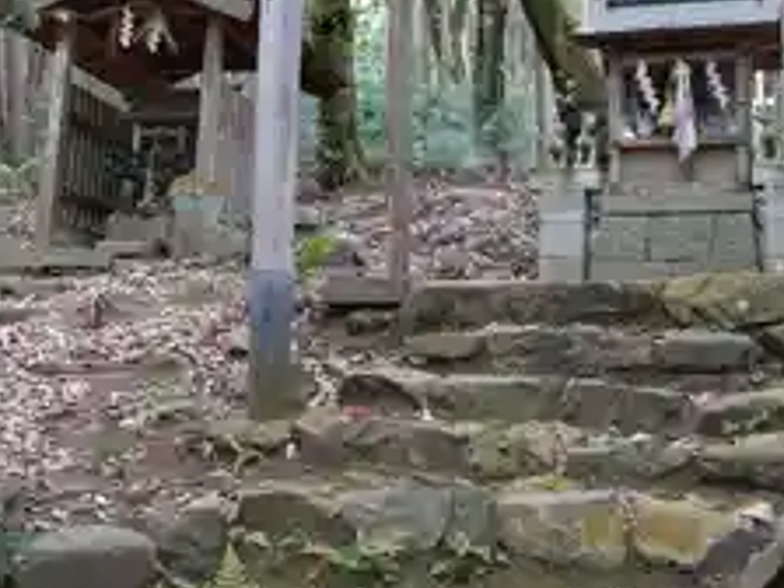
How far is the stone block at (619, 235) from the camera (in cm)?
825.0
